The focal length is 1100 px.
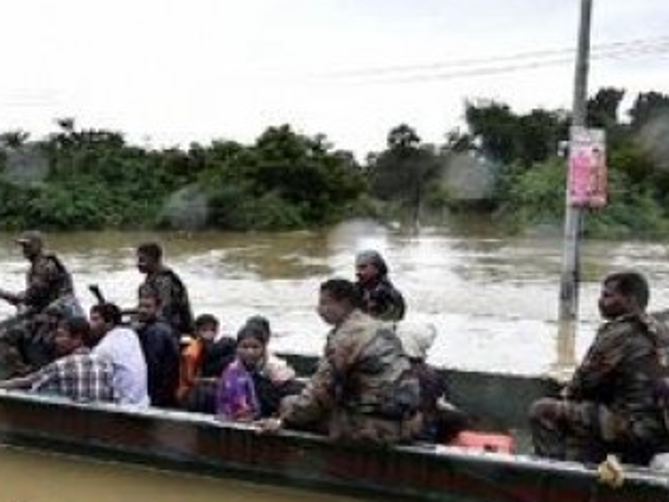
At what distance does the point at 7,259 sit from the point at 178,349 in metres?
18.3

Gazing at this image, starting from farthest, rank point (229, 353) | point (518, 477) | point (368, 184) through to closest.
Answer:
point (368, 184), point (229, 353), point (518, 477)

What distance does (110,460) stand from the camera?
261 inches

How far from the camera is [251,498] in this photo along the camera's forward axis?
6268mm

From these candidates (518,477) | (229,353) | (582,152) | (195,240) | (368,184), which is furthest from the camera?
(368,184)

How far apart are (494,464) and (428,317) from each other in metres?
9.73

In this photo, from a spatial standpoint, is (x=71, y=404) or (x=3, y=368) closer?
(x=71, y=404)

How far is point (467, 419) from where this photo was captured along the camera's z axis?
693 cm

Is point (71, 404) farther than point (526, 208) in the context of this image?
No

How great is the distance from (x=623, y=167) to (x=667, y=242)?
6501 mm

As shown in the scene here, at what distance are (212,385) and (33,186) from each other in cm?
3009

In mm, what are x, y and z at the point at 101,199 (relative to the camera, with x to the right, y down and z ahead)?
(-7723, -1713, 35744)

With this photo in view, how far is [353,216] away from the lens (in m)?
38.4

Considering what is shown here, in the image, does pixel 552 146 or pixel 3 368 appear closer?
pixel 3 368

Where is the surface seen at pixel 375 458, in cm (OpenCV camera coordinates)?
(20, 109, 590)

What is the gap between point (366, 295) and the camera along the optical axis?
7.52 metres

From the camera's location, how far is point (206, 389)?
7.12 metres

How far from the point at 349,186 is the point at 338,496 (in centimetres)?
3198

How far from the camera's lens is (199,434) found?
244 inches

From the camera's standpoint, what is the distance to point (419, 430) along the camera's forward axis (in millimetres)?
6073

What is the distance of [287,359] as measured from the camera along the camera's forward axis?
303 inches

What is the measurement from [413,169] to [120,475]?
1522 inches

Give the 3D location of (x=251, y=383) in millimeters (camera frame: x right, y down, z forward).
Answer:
(-507, 798, 6606)
